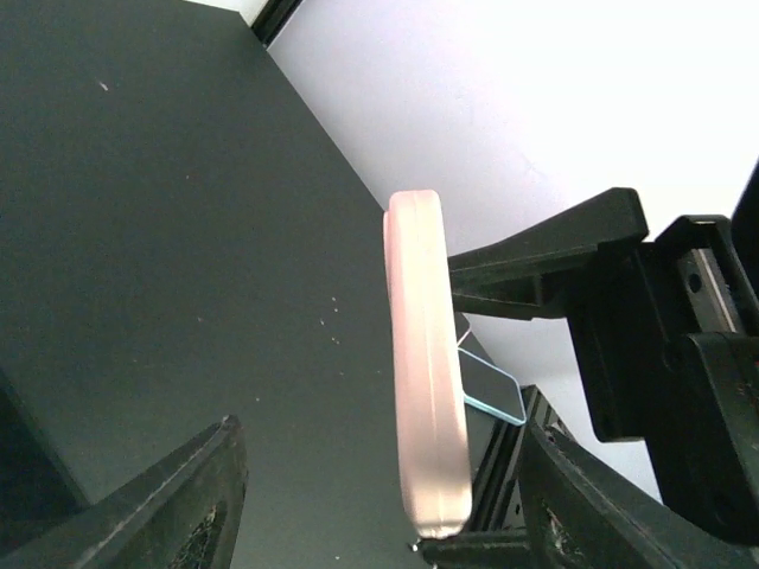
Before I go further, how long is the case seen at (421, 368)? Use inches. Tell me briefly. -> The maximum extent of the case seen at (421, 368) is roughly 2.9in.
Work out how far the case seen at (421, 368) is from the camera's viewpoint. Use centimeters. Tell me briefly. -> Relative to the camera, the case seen at (421, 368) sits at a depth of 8.6cm.
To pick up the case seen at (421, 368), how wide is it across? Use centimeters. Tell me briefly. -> Width-wise, the case seen at (421, 368) comes in at 1.2cm.
